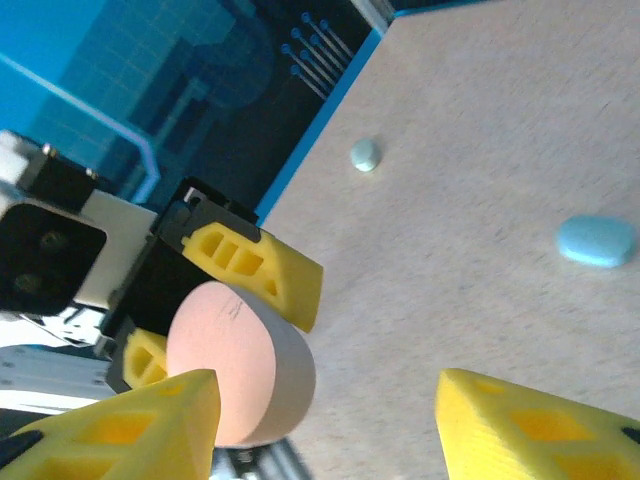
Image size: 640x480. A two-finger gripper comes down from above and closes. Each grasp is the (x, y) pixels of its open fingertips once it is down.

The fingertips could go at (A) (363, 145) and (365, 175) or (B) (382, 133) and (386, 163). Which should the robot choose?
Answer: A

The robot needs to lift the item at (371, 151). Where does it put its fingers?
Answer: [[354, 172], [382, 142]]

